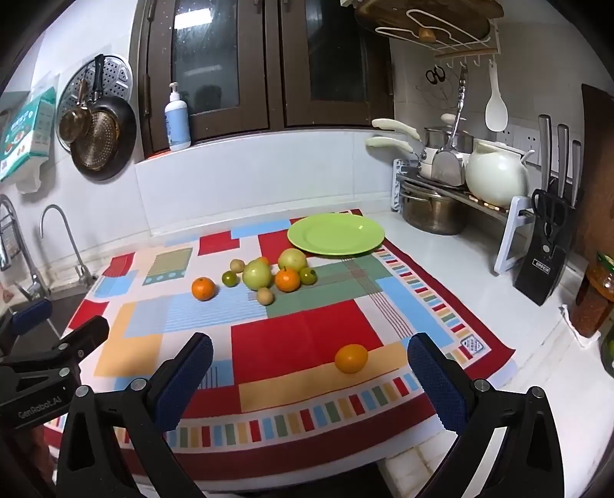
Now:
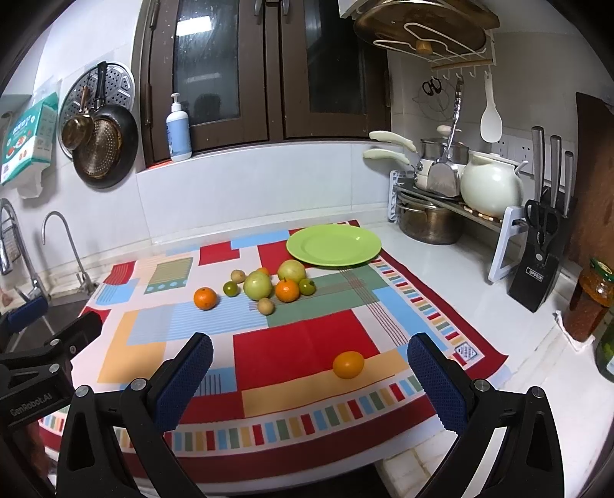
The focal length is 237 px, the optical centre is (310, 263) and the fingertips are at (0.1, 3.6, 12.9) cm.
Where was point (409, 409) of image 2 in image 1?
[413, 405]
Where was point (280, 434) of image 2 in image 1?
[278, 430]
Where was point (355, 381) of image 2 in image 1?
[357, 375]
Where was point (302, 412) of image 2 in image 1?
[301, 407]
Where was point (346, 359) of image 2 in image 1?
[349, 353]
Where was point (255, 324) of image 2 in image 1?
[253, 315]
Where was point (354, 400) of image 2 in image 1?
[356, 395]
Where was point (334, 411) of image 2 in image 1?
[335, 407]
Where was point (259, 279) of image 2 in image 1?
[258, 268]
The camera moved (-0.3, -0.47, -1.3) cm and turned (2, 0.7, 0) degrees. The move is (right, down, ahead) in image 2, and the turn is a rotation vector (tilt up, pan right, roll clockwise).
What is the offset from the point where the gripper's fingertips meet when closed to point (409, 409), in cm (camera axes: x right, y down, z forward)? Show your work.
Same point in image 1: (413, 405)
Lens distortion: too large to triangulate
Depth ≈ 21.0 cm
Right of the camera ≈ 11.0 cm
Down from the camera ≈ 16.2 cm
From the fingertips = (right, down, depth) - fingertips = (11.0, 16.2, 21.0) - (0.1, 3.6, 12.9) = (10.9, 12.6, 8.1) cm
Between the fingers? no
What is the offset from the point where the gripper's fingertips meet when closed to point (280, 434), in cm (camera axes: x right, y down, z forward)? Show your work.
Same point in image 1: (278, 430)
Lens distortion: too large to triangulate
Depth ≈ 19.7 cm
Right of the camera ≈ -3.1 cm
Down from the camera ≈ 17.6 cm
From the fingertips = (right, down, depth) - fingertips = (-3.1, 17.6, 19.7) - (0.1, 3.6, 12.9) = (-3.2, 14.0, 6.8) cm
Between the fingers? no
